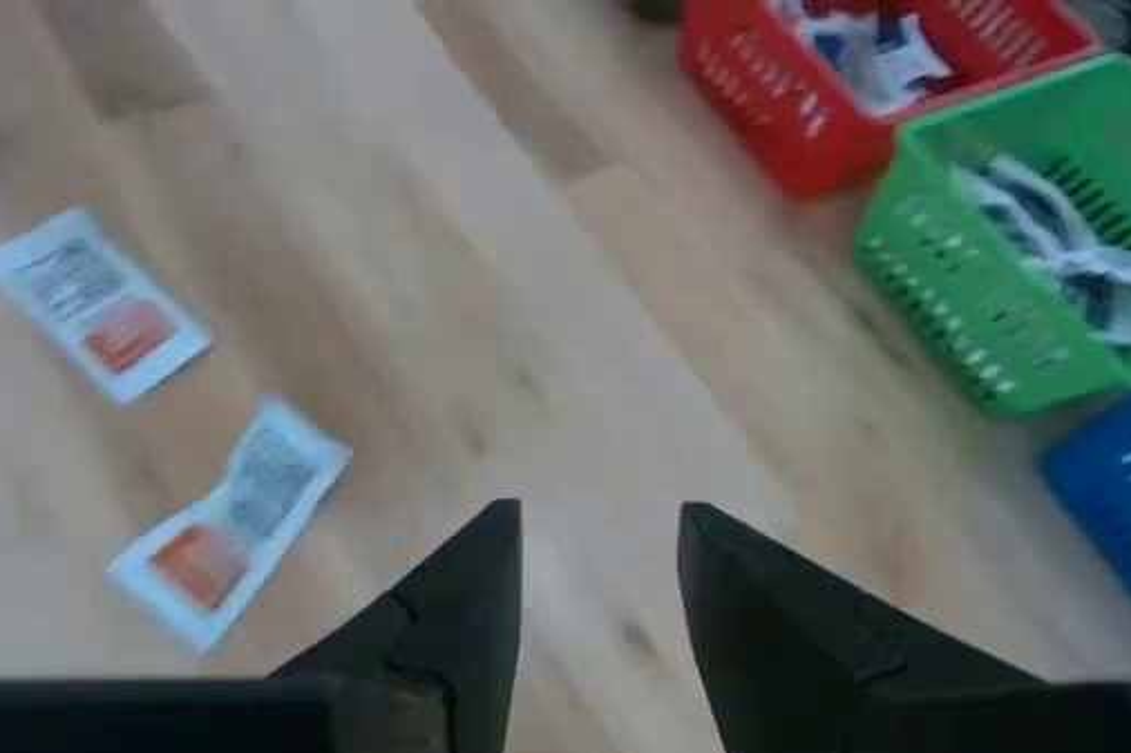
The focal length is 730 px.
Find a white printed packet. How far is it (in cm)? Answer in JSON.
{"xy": [112, 320], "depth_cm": 21.0}
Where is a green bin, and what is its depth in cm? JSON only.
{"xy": [1091, 124], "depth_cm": 31.6}
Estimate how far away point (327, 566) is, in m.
0.195
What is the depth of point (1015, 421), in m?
0.278
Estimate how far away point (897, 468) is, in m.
0.255
